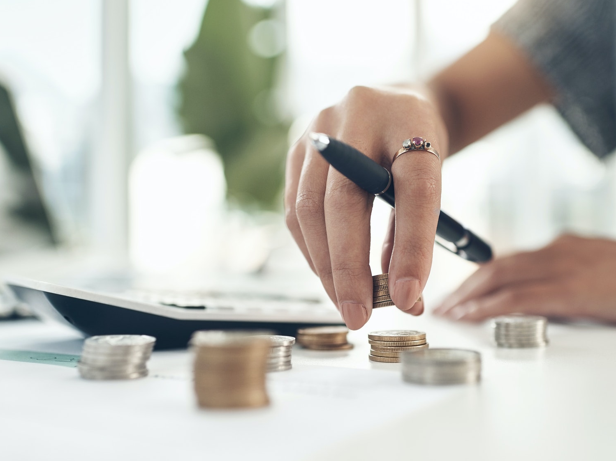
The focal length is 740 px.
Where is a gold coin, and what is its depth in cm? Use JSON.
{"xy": [399, 343], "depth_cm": 32.4}
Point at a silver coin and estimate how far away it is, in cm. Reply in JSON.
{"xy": [441, 379], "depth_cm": 26.8}
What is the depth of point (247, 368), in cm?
23.0
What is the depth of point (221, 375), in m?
0.232
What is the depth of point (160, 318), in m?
0.333
